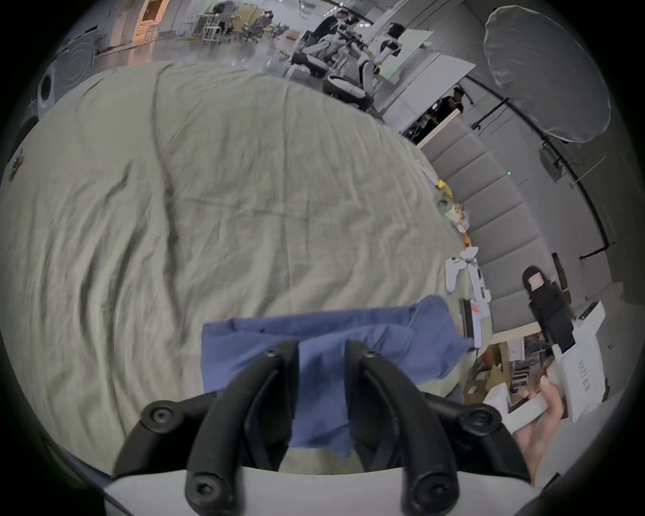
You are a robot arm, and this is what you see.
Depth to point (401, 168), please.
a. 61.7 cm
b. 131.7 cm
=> a.
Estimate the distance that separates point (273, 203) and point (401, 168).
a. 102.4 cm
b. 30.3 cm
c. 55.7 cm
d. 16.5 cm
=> c.
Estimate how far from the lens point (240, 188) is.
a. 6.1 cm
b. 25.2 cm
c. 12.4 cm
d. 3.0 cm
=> b.
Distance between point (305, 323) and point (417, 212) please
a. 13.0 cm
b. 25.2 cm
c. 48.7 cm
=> c.
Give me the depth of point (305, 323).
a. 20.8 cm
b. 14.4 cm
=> a.
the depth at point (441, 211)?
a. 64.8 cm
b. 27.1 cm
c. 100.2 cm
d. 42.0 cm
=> a.
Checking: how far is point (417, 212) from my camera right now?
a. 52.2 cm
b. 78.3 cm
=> a.
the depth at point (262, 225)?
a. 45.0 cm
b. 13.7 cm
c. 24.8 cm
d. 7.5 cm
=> c.
